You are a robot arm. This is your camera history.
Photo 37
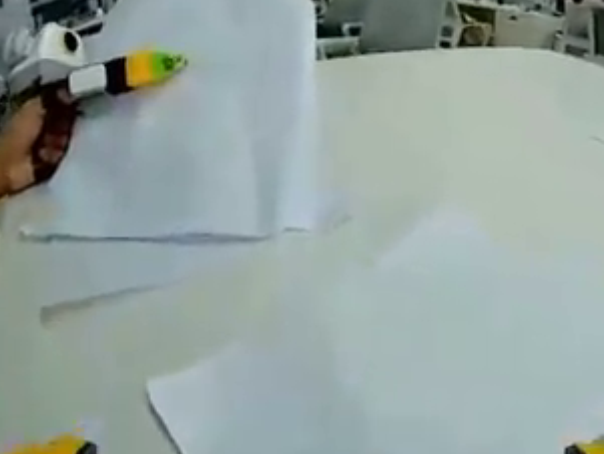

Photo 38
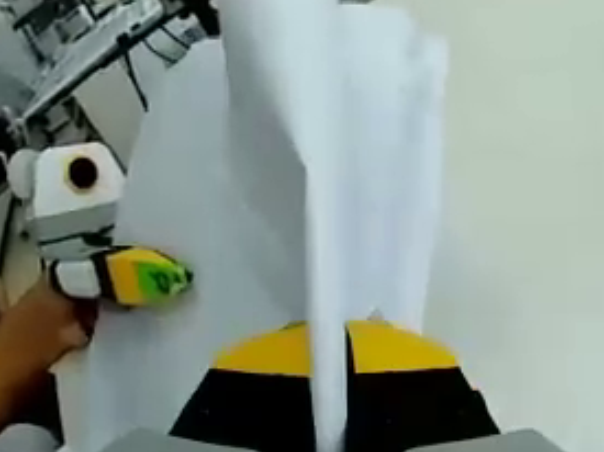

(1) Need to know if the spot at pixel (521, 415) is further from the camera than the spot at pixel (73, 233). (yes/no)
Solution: No
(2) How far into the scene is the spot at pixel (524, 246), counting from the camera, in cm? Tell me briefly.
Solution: Looks like 23.4 centimeters.
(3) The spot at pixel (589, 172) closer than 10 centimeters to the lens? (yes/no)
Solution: No
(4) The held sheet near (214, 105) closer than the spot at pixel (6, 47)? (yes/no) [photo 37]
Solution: Yes
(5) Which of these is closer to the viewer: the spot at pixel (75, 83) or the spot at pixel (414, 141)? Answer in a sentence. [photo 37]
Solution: That would be the spot at pixel (75, 83).
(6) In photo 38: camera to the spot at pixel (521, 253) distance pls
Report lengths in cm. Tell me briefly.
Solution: About 23.3 centimeters from the camera.
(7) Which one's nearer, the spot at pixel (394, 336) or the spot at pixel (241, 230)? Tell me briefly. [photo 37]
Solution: The spot at pixel (394, 336), I think.
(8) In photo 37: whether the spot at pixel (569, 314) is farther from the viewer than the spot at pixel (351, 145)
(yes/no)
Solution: No
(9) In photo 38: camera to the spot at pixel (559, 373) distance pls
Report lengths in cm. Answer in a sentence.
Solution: It's roughly 17.9 centimeters from the lens.
